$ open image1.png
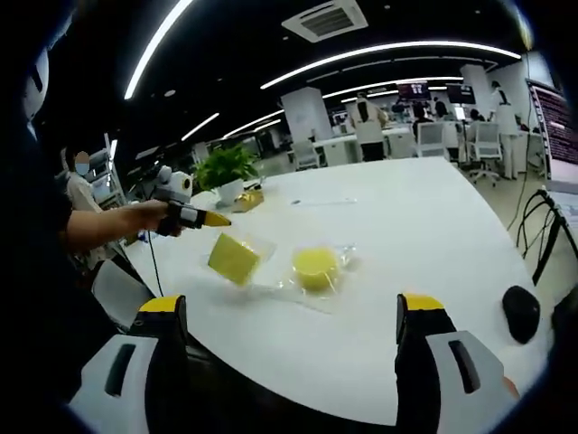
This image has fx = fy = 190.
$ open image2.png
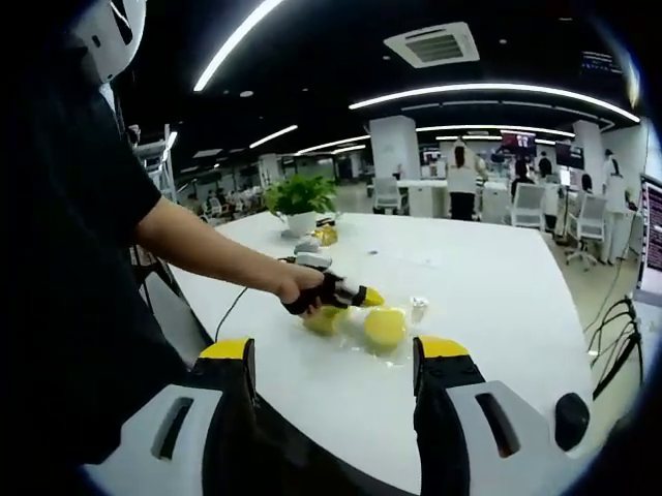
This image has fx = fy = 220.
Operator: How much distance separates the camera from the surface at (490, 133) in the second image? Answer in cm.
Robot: 441.5 centimeters
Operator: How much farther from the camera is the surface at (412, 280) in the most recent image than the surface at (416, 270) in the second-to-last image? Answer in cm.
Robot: 30.2 centimeters
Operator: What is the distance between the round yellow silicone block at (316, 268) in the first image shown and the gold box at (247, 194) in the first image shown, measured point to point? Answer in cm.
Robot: 63.1 centimeters
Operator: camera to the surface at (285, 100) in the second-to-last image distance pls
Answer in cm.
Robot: 515.6 centimeters
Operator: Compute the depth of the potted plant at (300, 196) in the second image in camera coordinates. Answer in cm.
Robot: 98.5 centimeters
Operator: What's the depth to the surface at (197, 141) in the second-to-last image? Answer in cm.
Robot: 532.6 centimeters
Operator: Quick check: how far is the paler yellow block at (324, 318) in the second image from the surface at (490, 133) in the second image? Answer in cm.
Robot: 687.7 centimeters
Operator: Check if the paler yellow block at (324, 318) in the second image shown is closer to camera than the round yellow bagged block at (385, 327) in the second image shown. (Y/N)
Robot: N
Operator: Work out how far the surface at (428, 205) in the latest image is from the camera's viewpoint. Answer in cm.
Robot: 301.2 centimeters
